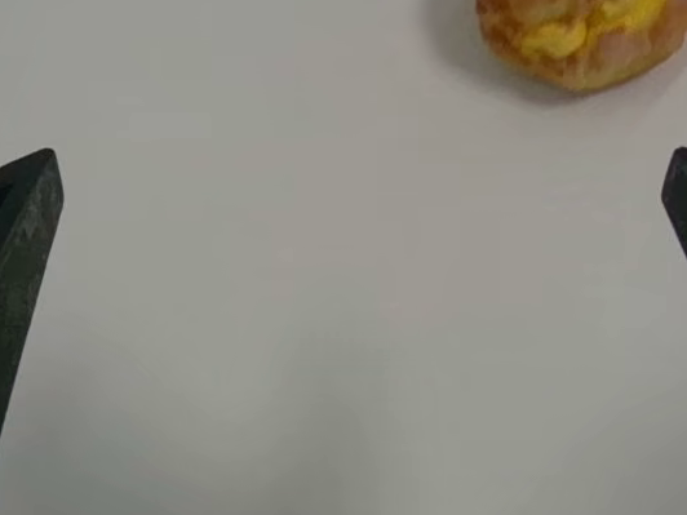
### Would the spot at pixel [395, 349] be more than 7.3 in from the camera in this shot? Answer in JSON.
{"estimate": true}

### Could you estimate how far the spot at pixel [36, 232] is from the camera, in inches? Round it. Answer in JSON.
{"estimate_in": 5}

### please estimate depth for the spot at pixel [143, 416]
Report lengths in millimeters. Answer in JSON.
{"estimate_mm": 317}

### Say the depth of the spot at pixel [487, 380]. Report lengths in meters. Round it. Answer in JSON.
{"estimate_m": 0.29}

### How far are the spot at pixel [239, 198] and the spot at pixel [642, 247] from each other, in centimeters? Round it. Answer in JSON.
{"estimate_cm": 14}

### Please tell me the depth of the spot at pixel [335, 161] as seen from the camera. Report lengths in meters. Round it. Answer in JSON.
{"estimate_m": 0.31}

